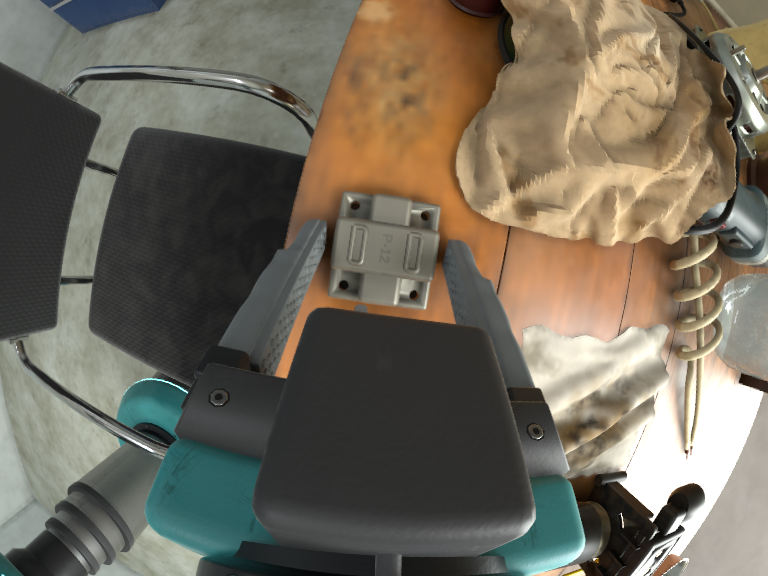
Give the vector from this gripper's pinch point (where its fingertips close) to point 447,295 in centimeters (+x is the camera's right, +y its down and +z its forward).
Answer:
(3.5, 2.8, 1.0)

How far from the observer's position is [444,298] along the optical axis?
0.582 ft

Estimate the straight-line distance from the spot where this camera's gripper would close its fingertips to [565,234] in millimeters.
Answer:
113

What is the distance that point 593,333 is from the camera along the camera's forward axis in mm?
184

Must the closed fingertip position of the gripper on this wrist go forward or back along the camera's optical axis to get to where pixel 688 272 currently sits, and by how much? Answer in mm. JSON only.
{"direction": "forward", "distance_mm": 20}

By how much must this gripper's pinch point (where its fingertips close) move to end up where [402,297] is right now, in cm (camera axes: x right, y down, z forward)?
(0.9, 2.9, 0.0)

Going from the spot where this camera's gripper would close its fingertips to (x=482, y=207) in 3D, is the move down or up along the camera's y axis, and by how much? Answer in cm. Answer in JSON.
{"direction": "up", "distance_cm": 2.1}

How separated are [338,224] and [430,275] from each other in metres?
0.052

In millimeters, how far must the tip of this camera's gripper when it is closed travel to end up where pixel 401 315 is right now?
42

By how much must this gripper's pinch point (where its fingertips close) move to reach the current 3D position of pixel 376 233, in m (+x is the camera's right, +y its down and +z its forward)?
(-0.005, -0.003, -0.013)

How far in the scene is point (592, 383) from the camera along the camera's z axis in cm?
17.9

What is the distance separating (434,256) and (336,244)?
49mm

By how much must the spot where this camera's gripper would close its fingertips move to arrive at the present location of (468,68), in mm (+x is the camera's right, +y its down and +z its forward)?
(54, -120, 1)

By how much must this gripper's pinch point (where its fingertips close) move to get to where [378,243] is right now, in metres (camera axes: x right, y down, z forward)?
(-0.004, 0.002, -0.012)

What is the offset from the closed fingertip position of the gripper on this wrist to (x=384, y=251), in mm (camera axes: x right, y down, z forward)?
(-1, 6, -12)

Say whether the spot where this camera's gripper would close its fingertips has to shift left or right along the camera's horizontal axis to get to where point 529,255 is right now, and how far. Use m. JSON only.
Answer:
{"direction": "right", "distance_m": 0.087}

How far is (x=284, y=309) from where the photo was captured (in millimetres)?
99

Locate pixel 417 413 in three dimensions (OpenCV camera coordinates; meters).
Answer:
(0.004, 0.015, 0.036)

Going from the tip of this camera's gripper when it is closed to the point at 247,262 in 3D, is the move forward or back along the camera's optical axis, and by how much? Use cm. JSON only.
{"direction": "forward", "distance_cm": 29.7}

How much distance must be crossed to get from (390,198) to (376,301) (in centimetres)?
5.3
